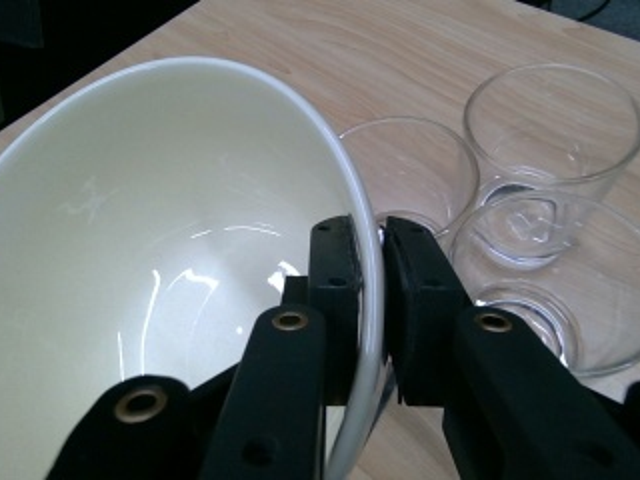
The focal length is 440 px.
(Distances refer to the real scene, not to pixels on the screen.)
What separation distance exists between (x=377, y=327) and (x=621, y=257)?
202mm

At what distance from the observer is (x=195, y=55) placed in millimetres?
415

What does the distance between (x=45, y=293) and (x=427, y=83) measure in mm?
292

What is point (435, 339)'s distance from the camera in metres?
0.073

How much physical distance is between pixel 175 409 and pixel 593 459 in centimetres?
4.9

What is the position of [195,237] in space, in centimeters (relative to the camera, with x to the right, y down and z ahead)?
(-4.7, -0.1, 16.4)

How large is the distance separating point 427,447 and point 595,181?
0.139 meters

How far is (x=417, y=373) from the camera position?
7.4cm

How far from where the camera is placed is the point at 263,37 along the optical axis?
1.338ft

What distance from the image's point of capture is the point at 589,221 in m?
0.217

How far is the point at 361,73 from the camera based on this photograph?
0.355 m

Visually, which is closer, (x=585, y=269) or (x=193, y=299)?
(x=193, y=299)

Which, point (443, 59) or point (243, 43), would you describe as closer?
point (443, 59)

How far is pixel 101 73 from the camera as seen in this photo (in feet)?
1.406

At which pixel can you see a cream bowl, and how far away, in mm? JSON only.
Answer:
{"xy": [127, 301], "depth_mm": 162}

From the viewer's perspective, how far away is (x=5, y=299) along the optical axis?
0.454 ft

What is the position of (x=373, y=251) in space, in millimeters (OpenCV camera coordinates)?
(10, 2, 80)

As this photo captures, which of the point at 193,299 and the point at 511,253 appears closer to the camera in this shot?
the point at 193,299
